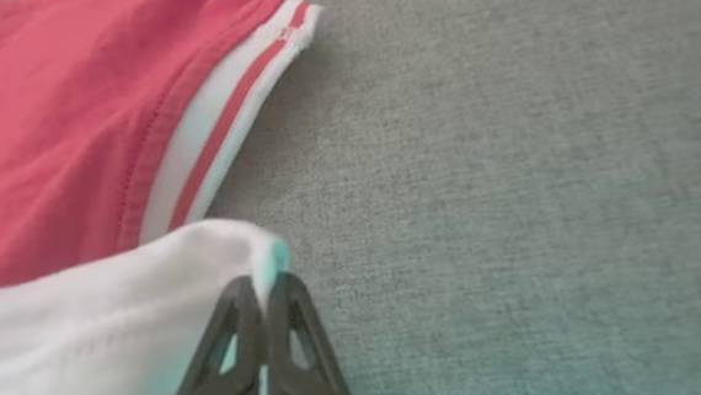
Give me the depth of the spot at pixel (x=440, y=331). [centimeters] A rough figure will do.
12 cm

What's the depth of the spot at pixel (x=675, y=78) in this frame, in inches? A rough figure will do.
6 in

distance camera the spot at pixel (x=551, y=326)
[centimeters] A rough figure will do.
12 cm

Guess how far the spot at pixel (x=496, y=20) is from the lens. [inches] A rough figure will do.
7 in

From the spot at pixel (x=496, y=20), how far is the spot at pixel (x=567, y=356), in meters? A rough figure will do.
0.09 m

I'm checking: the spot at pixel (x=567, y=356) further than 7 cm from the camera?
yes

